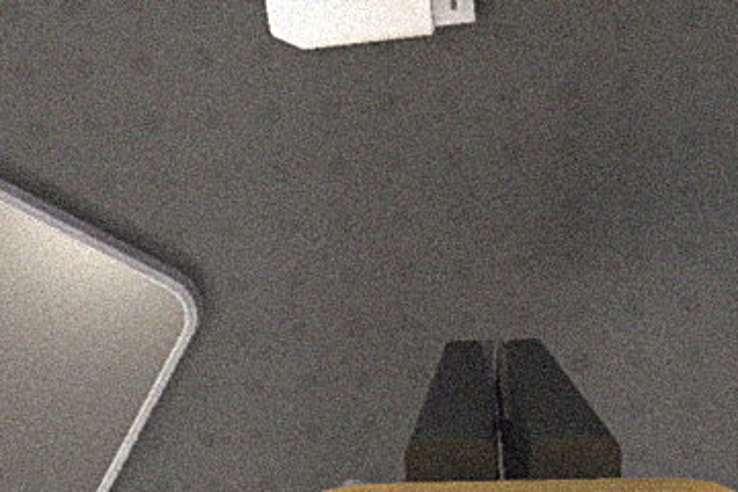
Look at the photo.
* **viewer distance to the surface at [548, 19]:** 17.8cm.
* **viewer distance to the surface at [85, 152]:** 18.5cm.
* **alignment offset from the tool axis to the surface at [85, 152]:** Left by 9.1cm and up by 3.1cm.
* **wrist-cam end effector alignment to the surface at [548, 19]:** Right by 1.3cm and up by 6.0cm.
